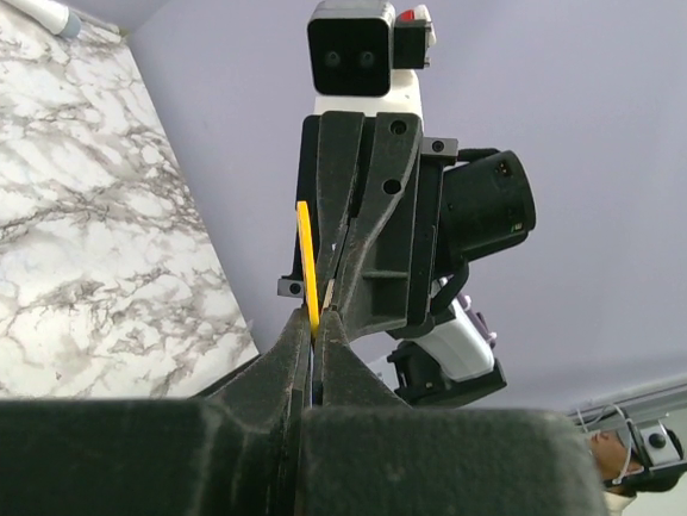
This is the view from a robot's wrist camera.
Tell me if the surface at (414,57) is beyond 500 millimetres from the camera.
No.
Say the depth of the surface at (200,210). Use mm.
Around 999 millimetres.
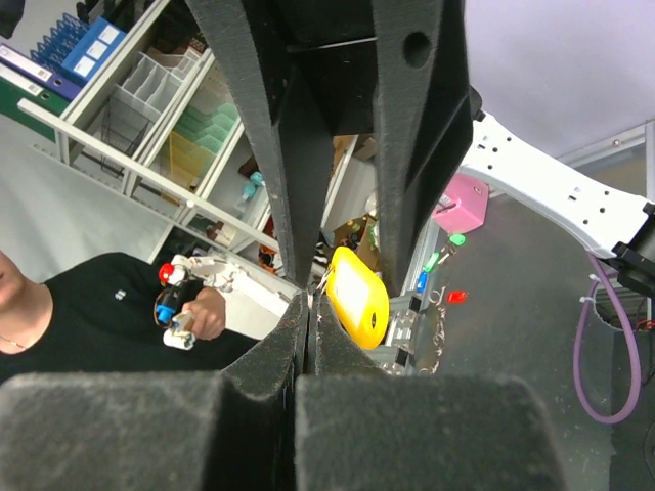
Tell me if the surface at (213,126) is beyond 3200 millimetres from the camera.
No.
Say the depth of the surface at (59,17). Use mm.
Around 2018 millimetres.
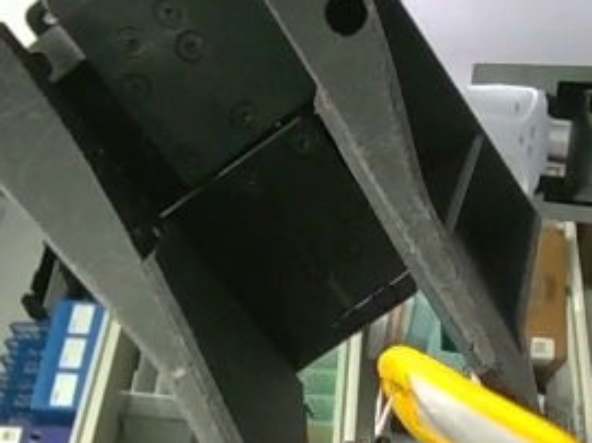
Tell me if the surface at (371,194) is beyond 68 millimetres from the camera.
Yes.
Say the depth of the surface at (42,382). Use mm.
Around 2200 millimetres.
